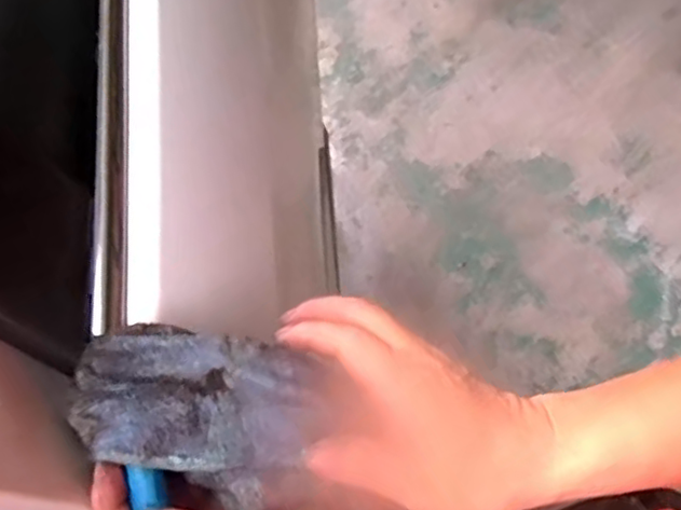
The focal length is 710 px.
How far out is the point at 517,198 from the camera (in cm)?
157.8

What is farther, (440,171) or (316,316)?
(440,171)

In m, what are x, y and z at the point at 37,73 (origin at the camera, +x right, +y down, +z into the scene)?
(-0.153, -0.092, 0.361)

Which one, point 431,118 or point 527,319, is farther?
point 431,118

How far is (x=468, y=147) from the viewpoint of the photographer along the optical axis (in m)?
1.704

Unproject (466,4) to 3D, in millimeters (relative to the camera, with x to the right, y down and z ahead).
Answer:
(313, -621, 1766)

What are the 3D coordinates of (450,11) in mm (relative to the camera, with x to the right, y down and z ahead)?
(274, -607, 1771)

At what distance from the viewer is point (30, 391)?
0.323 meters

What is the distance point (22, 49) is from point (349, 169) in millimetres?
1352

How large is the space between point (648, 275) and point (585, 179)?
9.83 inches

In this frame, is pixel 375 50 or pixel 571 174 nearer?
pixel 571 174

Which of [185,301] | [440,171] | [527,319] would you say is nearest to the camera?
[185,301]

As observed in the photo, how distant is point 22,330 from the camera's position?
1.068 ft

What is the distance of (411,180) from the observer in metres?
1.645

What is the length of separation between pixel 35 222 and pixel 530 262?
1311 mm

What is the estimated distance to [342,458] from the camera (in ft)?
1.084

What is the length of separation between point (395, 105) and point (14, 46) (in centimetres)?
141.1

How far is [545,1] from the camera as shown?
1.775m

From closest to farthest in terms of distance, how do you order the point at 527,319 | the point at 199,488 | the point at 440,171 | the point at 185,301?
the point at 199,488 → the point at 185,301 → the point at 527,319 → the point at 440,171

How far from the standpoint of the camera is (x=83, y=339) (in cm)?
35.3

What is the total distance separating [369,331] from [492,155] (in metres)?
1.370

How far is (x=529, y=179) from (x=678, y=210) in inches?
12.96

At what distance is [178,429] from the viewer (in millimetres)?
324
